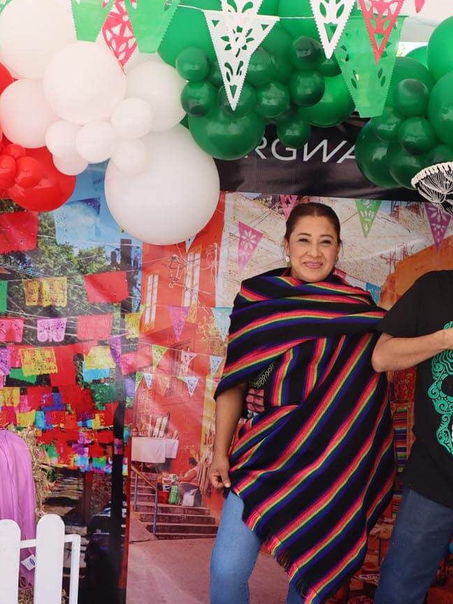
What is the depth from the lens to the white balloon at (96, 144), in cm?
356.1
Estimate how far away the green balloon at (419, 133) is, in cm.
356.2
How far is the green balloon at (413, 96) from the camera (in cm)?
355.5
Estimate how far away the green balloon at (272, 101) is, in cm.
352.7
